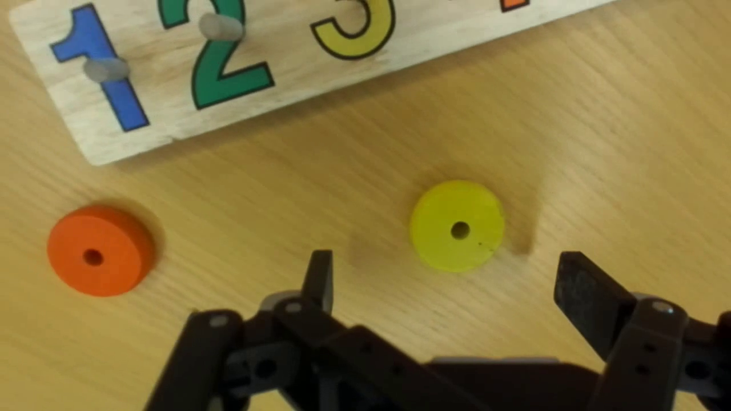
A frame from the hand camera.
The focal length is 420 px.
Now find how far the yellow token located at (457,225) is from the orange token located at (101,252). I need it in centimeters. 13.8
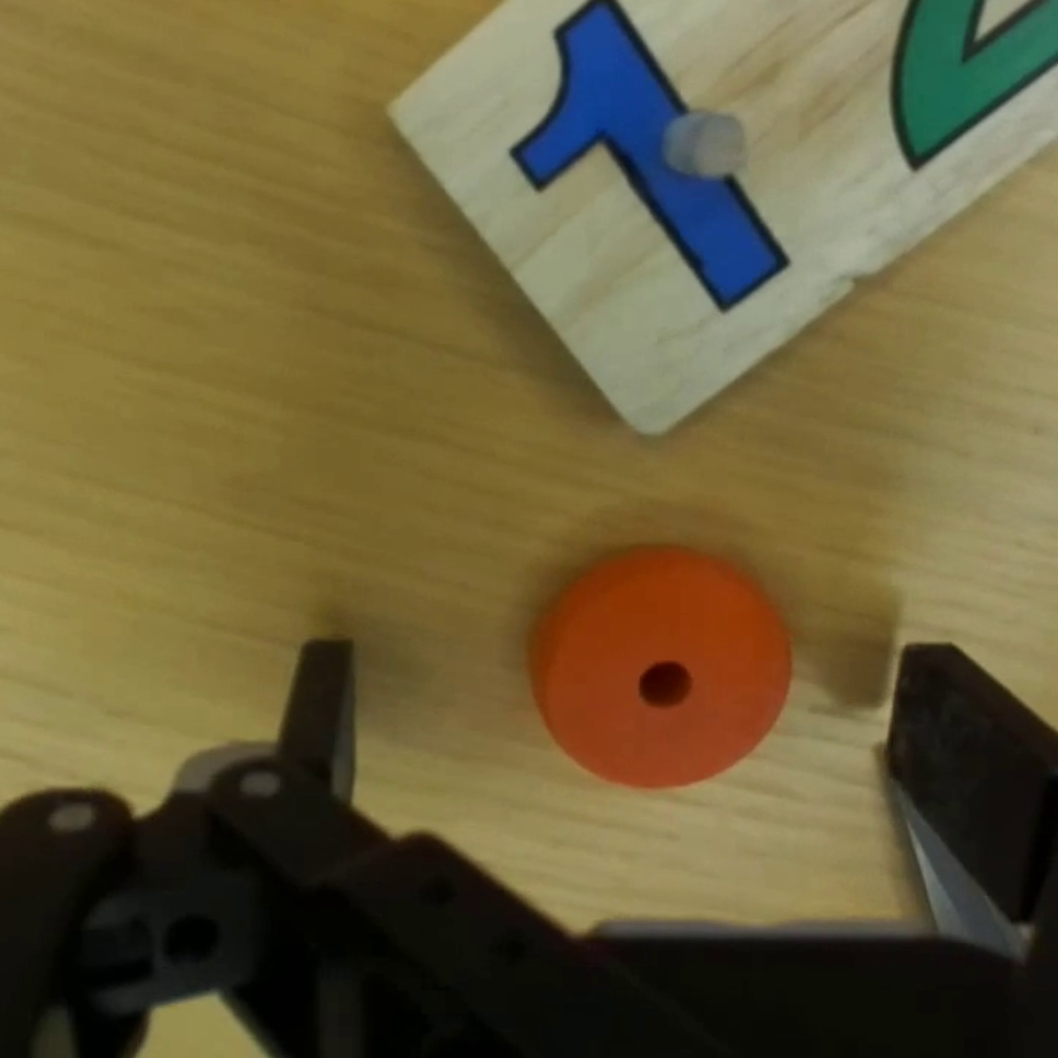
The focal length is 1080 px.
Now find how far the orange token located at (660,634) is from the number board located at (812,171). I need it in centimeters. 6.3
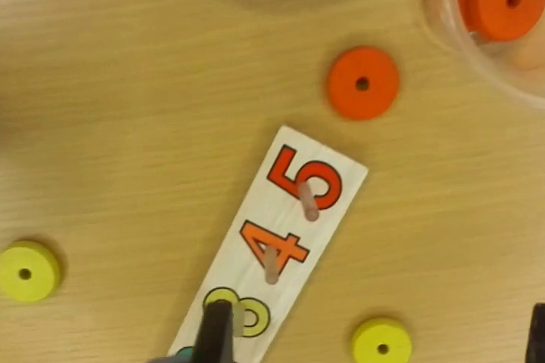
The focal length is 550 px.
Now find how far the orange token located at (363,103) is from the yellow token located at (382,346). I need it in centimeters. 14.9
